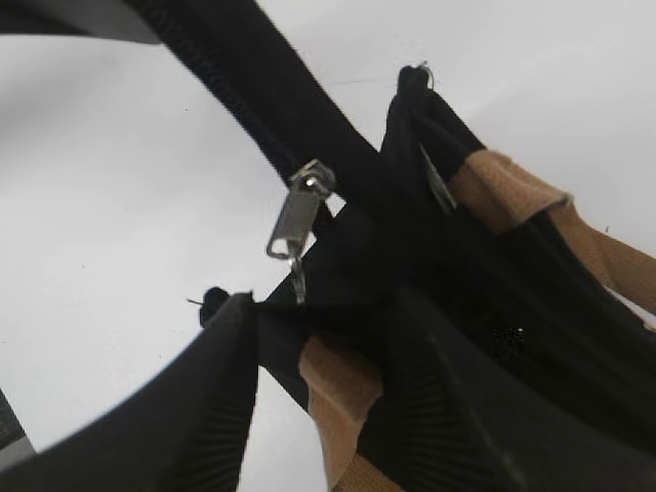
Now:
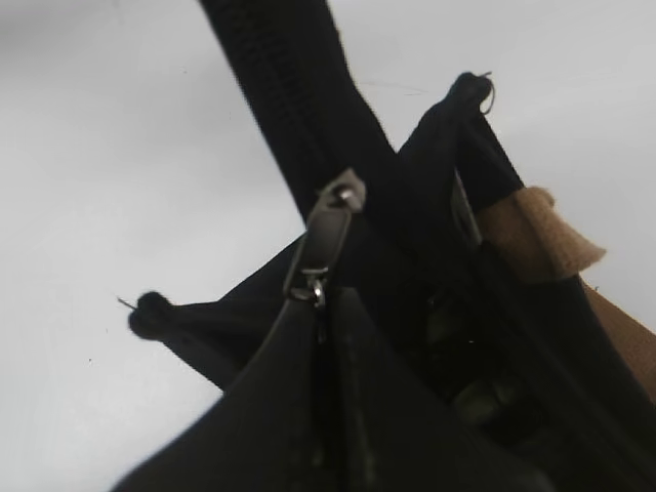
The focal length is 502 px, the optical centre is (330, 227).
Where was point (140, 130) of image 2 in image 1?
[158, 174]
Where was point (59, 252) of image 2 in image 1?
[111, 296]
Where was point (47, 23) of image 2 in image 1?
[59, 98]
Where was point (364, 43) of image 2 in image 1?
[340, 52]
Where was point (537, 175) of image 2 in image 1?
[525, 137]
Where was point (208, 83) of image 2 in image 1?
[209, 119]
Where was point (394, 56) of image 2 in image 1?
[370, 58]
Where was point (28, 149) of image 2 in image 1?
[65, 212]
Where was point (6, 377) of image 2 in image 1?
[87, 415]
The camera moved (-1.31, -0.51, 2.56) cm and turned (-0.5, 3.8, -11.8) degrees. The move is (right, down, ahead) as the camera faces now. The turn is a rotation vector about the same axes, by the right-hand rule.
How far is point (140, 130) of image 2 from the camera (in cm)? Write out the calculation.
In image 1: (158, 174)
Lens distortion: small
Corrected for the turn = (158, 174) rotated by (0.5, -3.8, 11.8) degrees = (135, 130)
Shift in x = 135 - 140 = -5 px, too small to triangulate
Depth ≈ 32.5 cm
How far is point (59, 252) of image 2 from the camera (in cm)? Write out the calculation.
In image 1: (111, 296)
Lens distortion: small
Corrected for the turn = (111, 296) rotated by (0.5, -3.8, 11.8) degrees = (61, 243)
Shift in y = 243 - 252 = -9 px, too small to triangulate
Depth ≈ 31.2 cm
